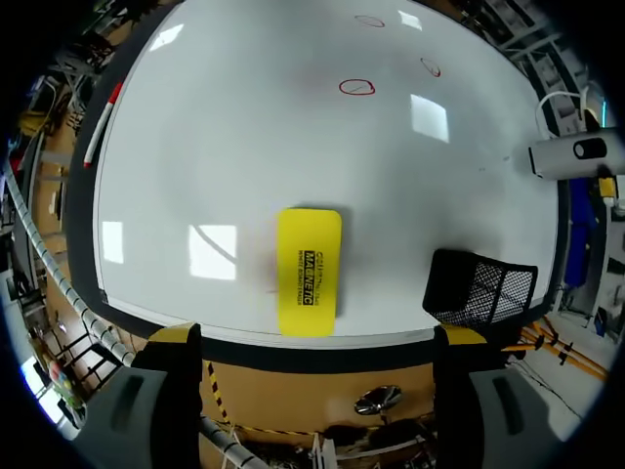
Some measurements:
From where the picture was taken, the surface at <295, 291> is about 16 centimetres away.
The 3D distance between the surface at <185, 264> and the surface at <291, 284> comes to 11 centimetres.
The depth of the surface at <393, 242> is 19 centimetres.
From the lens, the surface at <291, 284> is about 16 centimetres away.
